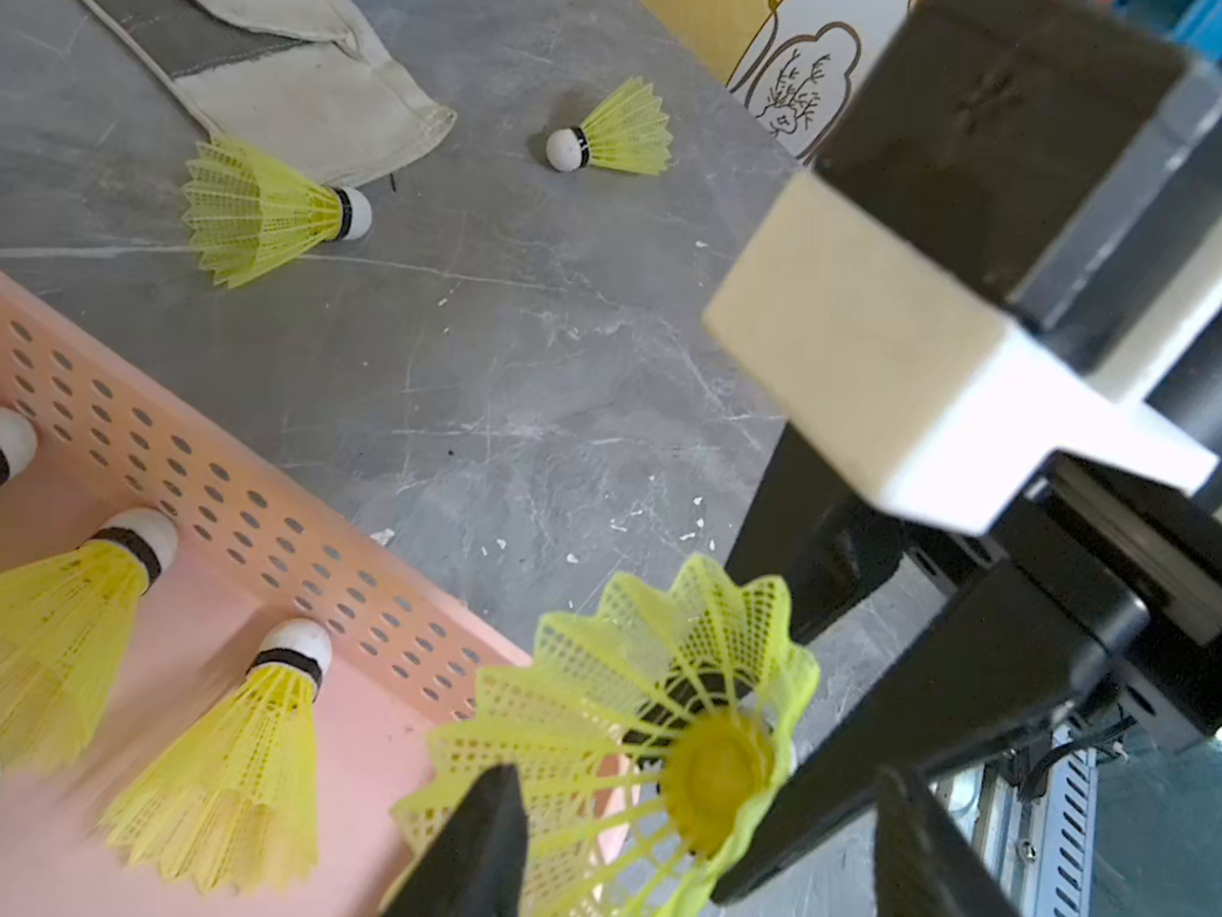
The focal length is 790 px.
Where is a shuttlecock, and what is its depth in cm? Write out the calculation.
Pixel: (217, 814)
Edge pixels: (198, 720), (315, 829)
Span in pixels = √((315 − 198)² + (829 − 720)²) = 160 px
Physical span ≈ 5.2 cm
Depth = focal length × physical span / span in pixels = 790 × 5.2 / 160 = 25.7 cm
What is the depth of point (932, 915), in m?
0.070
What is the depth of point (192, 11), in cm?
43.1
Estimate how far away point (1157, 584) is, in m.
0.123
